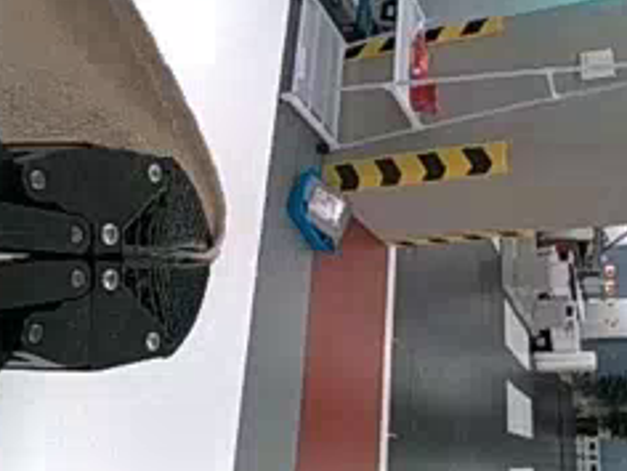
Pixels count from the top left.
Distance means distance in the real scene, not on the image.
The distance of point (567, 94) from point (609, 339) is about 12.28 m.
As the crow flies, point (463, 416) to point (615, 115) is 2.99 m.
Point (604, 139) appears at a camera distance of 1.97 m.
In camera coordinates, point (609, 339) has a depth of 12.33 m.
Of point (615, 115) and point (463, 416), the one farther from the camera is point (463, 416).
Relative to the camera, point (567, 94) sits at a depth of 1.96 m.
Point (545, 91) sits 2.15 m from the camera.
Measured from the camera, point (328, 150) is 2.52 m away.
